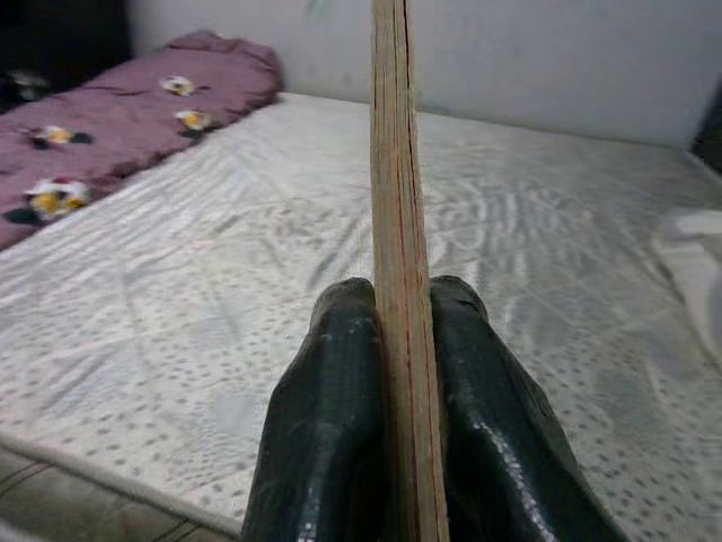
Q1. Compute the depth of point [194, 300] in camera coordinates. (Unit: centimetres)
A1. approximately 58 cm

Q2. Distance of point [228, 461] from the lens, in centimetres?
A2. approximately 40 cm

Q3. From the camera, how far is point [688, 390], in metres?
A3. approximately 0.52 m

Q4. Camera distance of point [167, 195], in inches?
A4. approximately 32 in

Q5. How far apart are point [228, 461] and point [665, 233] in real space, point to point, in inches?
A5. approximately 27 in

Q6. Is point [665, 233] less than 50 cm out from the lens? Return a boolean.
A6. false

